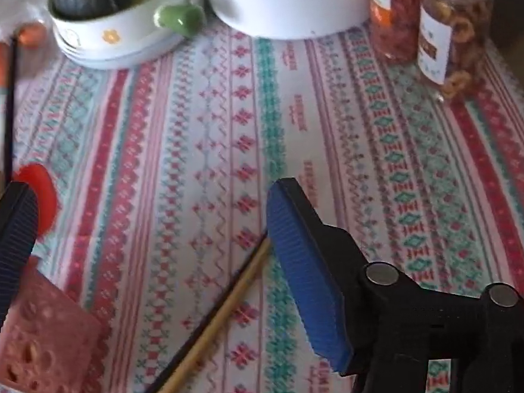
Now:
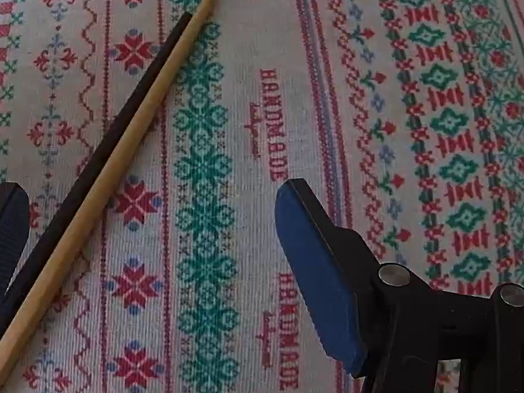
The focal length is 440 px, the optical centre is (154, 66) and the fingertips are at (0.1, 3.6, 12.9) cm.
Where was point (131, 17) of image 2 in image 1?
[244, 220]
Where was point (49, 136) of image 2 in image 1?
[198, 282]
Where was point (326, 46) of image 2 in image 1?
[349, 231]
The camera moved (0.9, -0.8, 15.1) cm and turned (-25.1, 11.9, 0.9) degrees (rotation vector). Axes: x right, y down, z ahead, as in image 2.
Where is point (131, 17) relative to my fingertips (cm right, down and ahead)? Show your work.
Same point in image 1: (244, 220)
Lens distortion: too large to triangulate
Estimated depth ~ 17.5 cm
Right of the camera = (x - centre x) * depth / focal length = (131 - 154) * 17.5 / 440 = -0.9 cm
Down from the camera = (y - centre y) * depth / focal length = (17 - 66) * 17.5 / 440 = -1.9 cm
Offset = (right, down, depth) - fingertips = (-0.9, -1.9, 17.5) - (0.1, 3.6, 12.9) = (-1.0, -5.5, 4.6) cm
Between the fingers? no
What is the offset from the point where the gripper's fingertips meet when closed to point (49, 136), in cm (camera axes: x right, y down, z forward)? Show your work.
Same point in image 1: (198, 282)
Lens distortion: too large to triangulate
Estimated depth ~ 15.9 cm
Right of the camera = (x - centre x) * depth / focal length = (49 - 154) * 15.9 / 440 = -3.8 cm
Down from the camera = (y - centre y) * depth / focal length = (136 - 66) * 15.9 / 440 = 2.5 cm
Offset = (right, down, depth) - fingertips = (-3.8, 2.5, 15.9) - (0.1, 3.6, 12.9) = (-3.9, -1.1, 3.0) cm
Between the fingers? no
